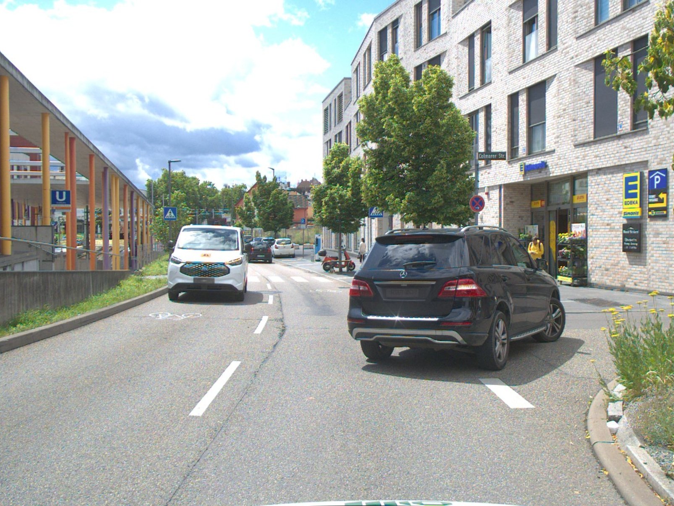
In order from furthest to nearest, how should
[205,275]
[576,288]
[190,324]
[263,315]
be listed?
[576,288] > [205,275] > [263,315] > [190,324]

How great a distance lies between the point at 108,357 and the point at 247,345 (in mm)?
2189

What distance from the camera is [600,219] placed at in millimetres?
21275

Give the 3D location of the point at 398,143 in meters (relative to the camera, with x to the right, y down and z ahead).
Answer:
(1.67, -2.84, 18.48)

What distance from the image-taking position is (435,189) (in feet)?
58.1

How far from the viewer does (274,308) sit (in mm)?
16579

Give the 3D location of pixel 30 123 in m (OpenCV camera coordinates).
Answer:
(-12.68, -5.12, 28.65)

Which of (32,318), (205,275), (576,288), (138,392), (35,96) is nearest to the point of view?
(138,392)

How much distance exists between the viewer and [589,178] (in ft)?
71.2

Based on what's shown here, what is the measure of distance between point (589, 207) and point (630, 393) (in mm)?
16407

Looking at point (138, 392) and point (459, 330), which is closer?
point (138, 392)

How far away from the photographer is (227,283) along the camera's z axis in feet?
57.6

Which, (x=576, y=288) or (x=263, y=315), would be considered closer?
(x=263, y=315)

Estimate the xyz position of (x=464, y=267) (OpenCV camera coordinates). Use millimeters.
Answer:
(1499, 168, 7965)

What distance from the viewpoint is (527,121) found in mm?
25959

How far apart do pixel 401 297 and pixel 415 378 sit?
36.9 inches

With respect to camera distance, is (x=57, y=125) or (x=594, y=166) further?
(x=57, y=125)

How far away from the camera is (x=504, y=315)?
28.3 ft

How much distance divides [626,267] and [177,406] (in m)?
16.8

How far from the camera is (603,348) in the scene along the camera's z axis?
10189 millimetres

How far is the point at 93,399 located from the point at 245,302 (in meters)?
11.2

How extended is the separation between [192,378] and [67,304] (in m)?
7.51

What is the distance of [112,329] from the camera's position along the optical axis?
38.9ft
